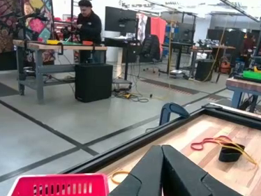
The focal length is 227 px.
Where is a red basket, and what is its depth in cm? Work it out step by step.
Pixel: (58, 187)
Opposite edges: (11, 189), (108, 186)
Apparent size = sqrt((108 - 11)^2 + (189 - 186)^2) = 97 px
Actual size: about 11.3 cm
Distance = focal length * actual size / apparent size = 227 * 11.3 / 97 = 26.4 cm
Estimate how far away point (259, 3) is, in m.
4.07
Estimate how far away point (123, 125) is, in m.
2.92
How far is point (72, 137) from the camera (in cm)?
246.0
